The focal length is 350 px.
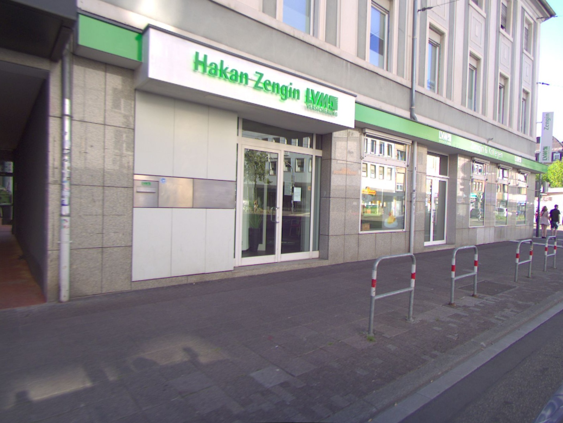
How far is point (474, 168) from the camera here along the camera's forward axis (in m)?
14.1

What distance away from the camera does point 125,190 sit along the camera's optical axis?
17.7 feet

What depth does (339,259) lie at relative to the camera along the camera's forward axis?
27.5ft

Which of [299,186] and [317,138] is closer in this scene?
[299,186]

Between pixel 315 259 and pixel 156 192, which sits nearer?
pixel 156 192

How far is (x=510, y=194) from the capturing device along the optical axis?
15.2 m

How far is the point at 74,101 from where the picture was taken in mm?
4948

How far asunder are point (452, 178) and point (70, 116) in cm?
1166

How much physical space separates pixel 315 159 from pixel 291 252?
2175 mm

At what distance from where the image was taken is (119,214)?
5360 mm

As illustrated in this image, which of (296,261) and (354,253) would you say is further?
(354,253)

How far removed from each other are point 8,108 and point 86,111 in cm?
355

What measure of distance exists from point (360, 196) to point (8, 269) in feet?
24.7

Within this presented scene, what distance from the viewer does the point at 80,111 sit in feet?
16.4

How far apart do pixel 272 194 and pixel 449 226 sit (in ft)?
26.2

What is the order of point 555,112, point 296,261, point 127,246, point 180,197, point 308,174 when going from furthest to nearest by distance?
point 555,112 → point 308,174 → point 296,261 → point 180,197 → point 127,246

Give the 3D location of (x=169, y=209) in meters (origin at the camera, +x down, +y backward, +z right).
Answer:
(-0.04, -5.84, -1.85)

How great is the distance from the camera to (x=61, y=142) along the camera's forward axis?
4872 mm

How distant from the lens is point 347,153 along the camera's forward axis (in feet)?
27.7

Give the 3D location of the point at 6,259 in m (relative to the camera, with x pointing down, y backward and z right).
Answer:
(0.97, -7.66, -5.82)

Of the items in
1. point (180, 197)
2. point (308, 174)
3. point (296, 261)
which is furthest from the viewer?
point (308, 174)

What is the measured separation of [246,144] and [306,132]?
232 cm

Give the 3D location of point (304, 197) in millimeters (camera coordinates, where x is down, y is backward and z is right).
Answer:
(-350, -9419, 624)
